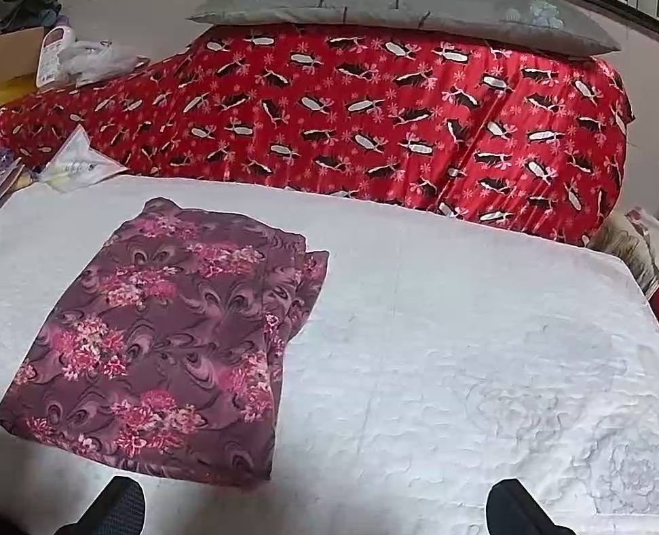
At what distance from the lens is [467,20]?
49.5 cm

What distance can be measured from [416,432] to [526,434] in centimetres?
8.6

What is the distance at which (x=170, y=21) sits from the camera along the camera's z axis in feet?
2.49

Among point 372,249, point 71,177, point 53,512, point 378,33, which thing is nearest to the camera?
point 53,512

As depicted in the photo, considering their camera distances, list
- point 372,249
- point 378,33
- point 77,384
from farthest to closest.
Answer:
point 378,33
point 372,249
point 77,384

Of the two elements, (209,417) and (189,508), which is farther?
(209,417)

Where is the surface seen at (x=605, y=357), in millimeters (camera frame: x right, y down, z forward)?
(271, 72, 334)

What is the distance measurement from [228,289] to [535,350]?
0.27m

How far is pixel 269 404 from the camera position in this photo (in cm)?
24.7

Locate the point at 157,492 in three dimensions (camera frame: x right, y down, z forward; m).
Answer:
(-0.103, 0.130, 0.204)

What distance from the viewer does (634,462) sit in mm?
232

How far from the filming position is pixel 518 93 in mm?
539

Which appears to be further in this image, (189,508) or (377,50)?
(377,50)

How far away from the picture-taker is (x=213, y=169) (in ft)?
2.32

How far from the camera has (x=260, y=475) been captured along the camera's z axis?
21.6cm

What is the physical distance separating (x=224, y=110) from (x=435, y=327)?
1.674 feet

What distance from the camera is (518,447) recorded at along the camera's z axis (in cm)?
24.9

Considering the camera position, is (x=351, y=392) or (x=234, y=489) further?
(x=351, y=392)

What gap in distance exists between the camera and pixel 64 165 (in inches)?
27.68

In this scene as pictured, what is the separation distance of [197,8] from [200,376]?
0.58m

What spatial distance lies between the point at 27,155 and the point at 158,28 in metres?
0.41

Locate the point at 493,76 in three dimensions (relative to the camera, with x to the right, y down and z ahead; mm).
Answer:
(240, -295, 539)

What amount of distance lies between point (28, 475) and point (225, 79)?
62.0 centimetres
